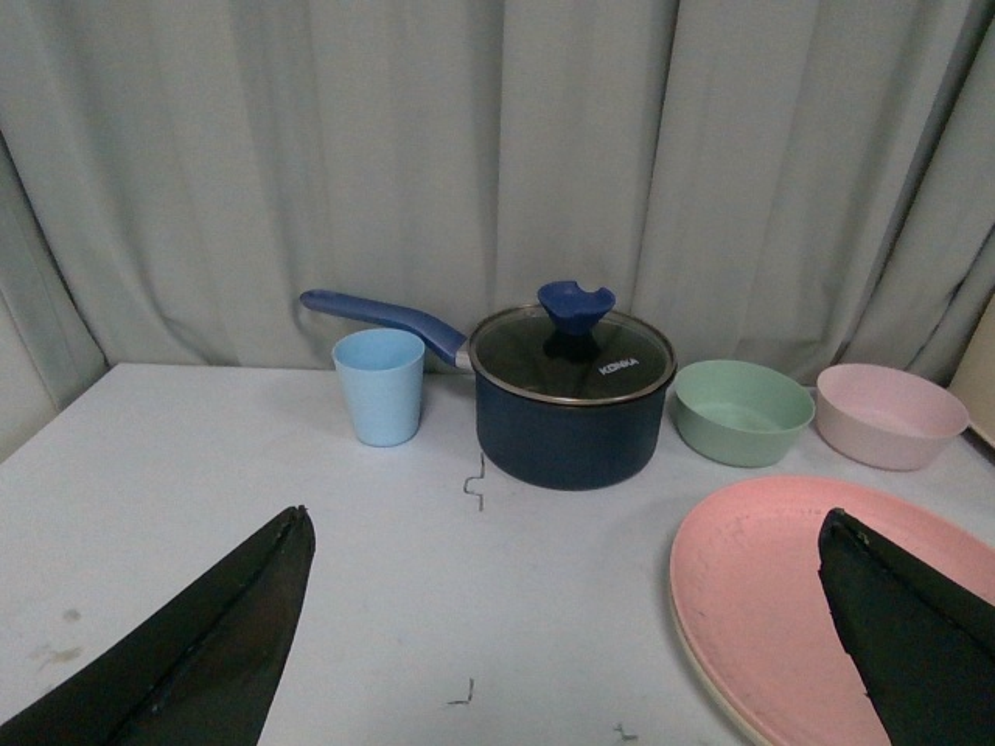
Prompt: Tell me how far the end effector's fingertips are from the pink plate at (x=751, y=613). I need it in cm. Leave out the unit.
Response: 34.6

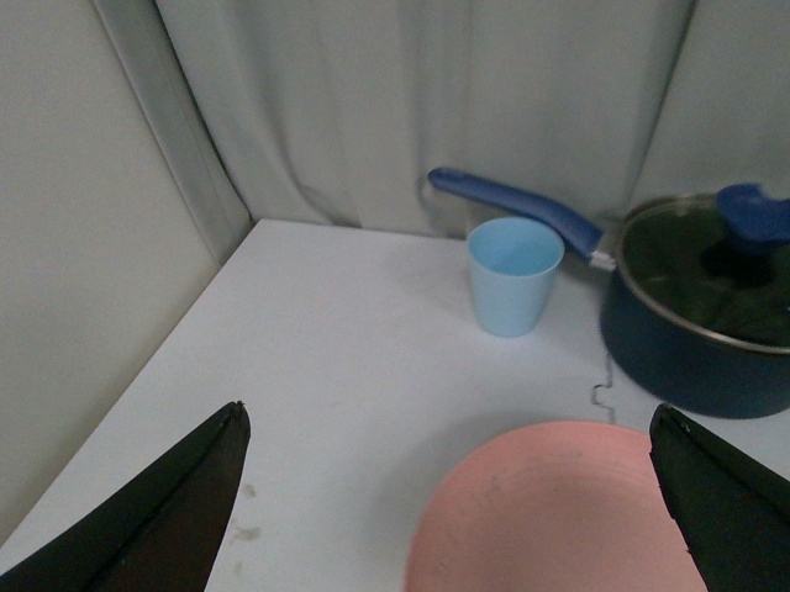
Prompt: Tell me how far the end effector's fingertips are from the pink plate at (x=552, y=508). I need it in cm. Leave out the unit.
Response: 27.3

